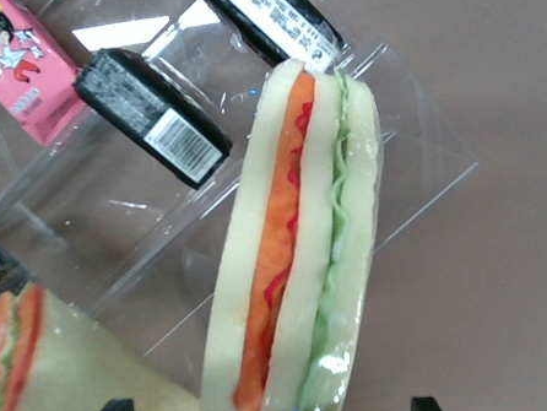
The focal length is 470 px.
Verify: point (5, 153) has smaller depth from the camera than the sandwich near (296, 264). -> No
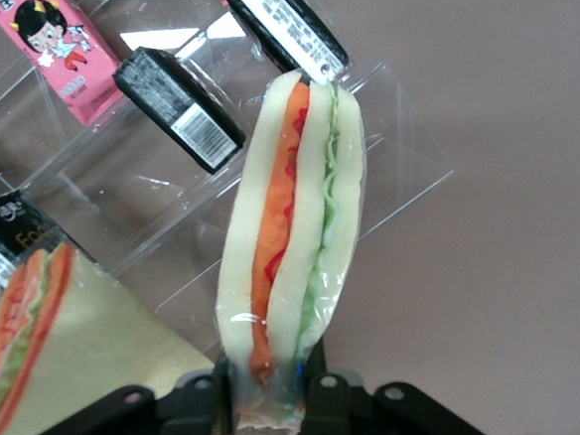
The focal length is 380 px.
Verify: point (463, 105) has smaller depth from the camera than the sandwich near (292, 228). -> No
